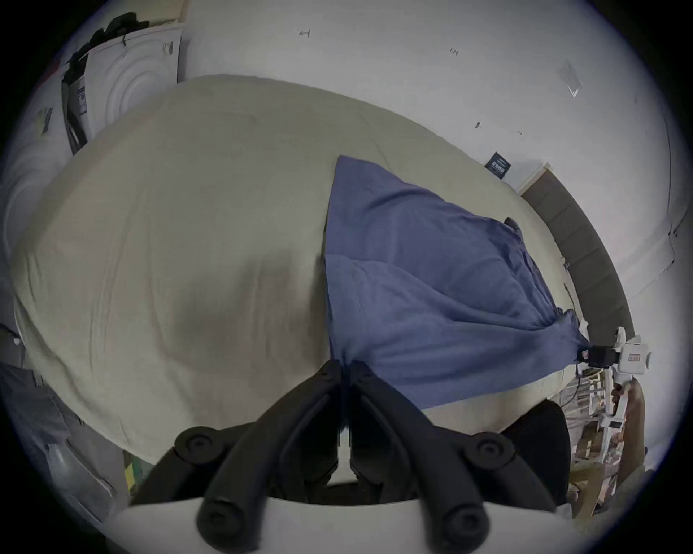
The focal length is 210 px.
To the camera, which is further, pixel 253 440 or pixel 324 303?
pixel 324 303

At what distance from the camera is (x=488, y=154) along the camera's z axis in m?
0.89

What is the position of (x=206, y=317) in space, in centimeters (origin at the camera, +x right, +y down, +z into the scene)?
(-11.7, 3.3, 14.3)

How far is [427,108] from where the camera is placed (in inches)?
29.20

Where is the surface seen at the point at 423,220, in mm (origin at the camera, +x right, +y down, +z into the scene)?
(114, -85, 283)

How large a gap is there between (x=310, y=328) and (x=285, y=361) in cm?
3.6

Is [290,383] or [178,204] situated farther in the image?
[178,204]

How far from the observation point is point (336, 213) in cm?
24.2

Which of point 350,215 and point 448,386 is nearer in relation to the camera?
point 448,386

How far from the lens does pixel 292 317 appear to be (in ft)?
0.56

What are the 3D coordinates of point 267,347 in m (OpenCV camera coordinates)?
(-0.064, 0.056, 0.152)

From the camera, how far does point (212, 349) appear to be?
0.440 ft

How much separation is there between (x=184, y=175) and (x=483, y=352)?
1.438ft

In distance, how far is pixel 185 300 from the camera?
141 millimetres

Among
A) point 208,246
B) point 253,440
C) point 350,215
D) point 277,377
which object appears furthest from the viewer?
point 350,215

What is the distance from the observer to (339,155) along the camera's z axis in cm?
32.0

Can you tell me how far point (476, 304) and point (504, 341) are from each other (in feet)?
0.21

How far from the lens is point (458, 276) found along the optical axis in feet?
0.82

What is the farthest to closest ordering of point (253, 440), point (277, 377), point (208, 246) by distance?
1. point (208, 246)
2. point (277, 377)
3. point (253, 440)

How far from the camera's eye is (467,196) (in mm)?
459

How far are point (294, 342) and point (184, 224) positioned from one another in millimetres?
171

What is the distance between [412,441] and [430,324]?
154 mm

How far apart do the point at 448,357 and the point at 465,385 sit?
4.7 centimetres
